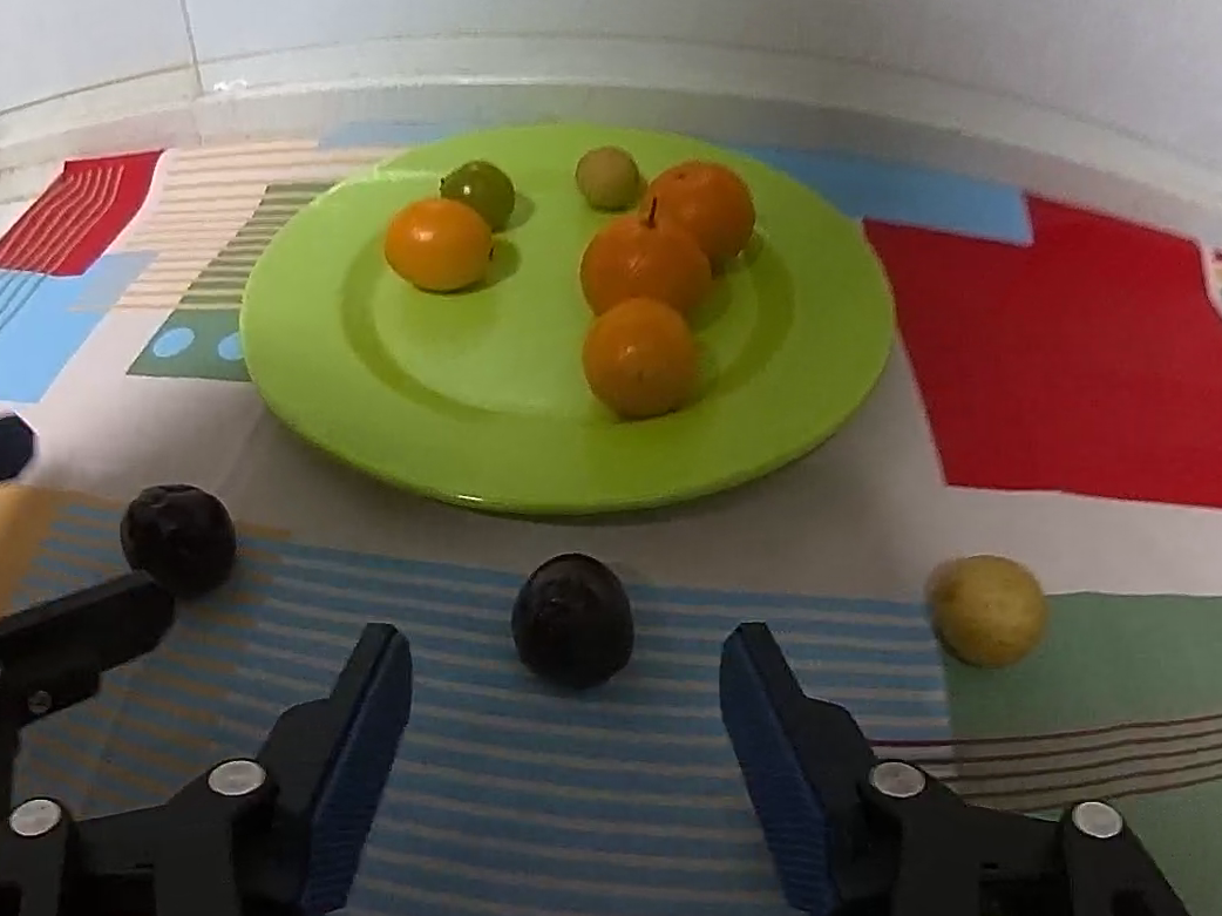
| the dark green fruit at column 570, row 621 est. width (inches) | 1 |
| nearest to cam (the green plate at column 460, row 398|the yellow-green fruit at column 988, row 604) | yellow-green fruit |
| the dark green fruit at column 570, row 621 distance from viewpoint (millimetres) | 140 |
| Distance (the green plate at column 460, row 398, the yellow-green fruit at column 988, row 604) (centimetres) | 15 |
